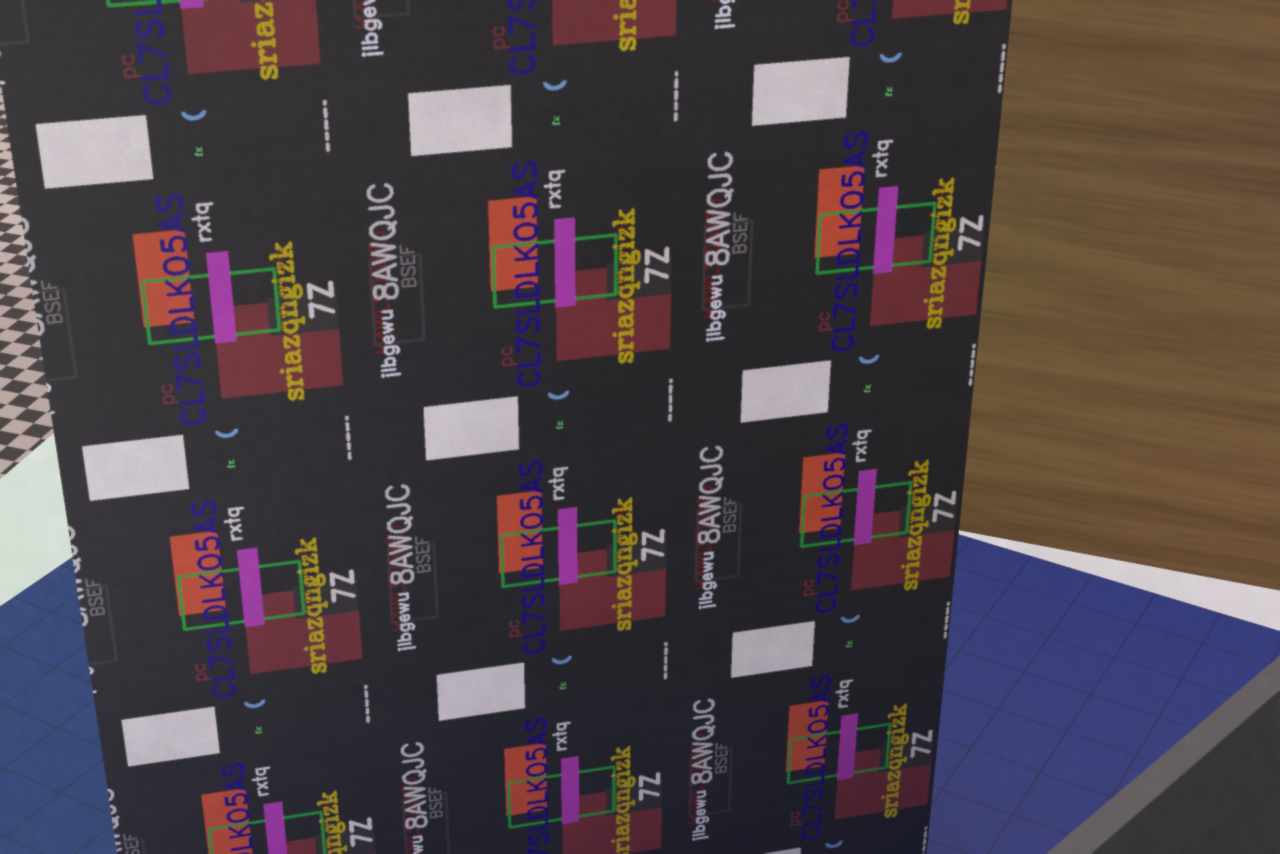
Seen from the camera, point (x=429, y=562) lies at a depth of 46 centimeters.
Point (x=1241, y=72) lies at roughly 88 centimeters from the camera.
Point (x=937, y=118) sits 44 centimeters from the camera.
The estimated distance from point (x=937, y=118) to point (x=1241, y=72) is 49 centimeters.
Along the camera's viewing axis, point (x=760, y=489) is 48 centimeters out.
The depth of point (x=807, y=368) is 46 centimeters.
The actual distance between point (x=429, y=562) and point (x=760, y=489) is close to 8 centimeters.
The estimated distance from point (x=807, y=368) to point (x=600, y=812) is 13 centimeters.
